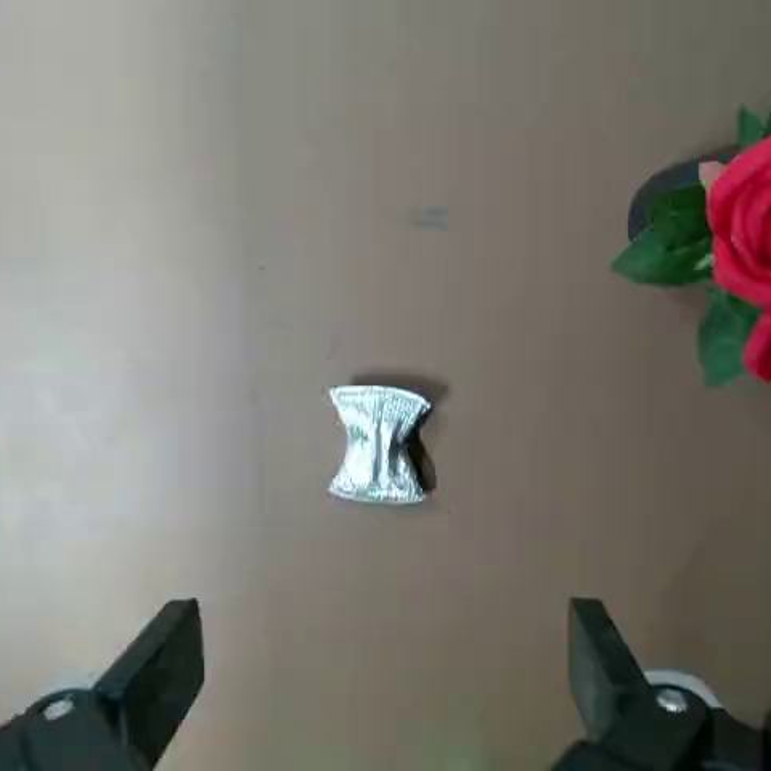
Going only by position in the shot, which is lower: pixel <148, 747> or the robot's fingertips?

Pixel <148, 747>.

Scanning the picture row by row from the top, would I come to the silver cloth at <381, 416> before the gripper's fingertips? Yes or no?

Yes.

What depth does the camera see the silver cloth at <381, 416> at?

582 millimeters.

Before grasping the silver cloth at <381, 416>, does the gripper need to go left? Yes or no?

Yes.

